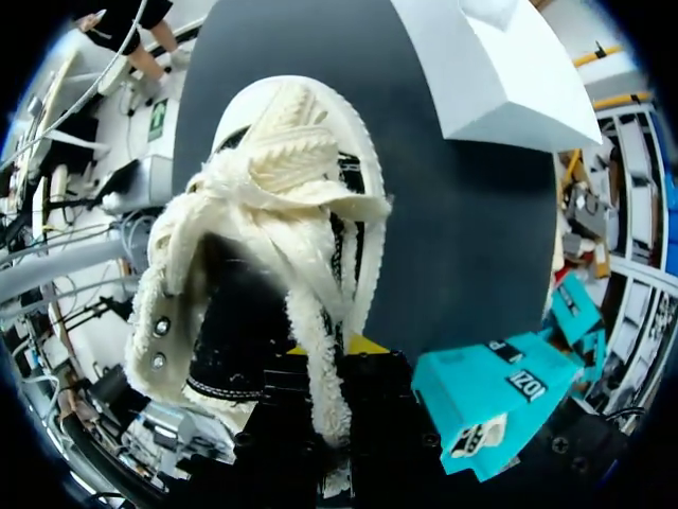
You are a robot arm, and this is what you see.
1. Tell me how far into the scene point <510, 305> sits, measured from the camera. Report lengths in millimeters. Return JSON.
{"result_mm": 308}
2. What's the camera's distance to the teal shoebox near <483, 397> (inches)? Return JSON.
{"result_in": 7.6}
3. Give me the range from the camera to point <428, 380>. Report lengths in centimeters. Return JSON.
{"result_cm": 27.1}
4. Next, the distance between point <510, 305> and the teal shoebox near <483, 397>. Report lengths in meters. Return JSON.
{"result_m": 0.191}
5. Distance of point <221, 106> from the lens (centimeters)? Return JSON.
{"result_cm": 24.3}
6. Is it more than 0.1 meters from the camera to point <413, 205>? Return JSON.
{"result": true}
